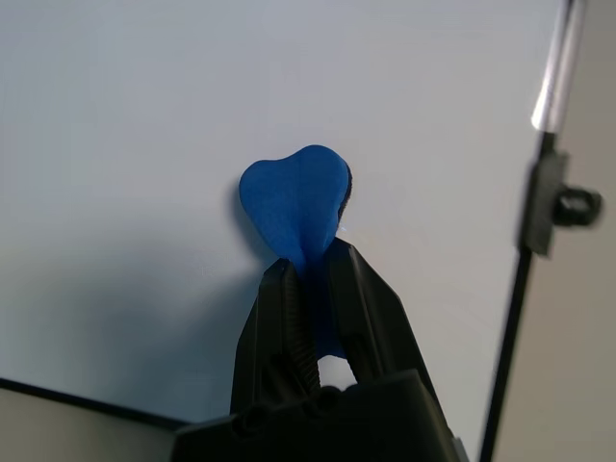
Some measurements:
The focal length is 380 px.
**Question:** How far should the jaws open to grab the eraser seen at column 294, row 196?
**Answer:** 3.8 cm

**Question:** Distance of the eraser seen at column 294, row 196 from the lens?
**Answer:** 13.0 cm

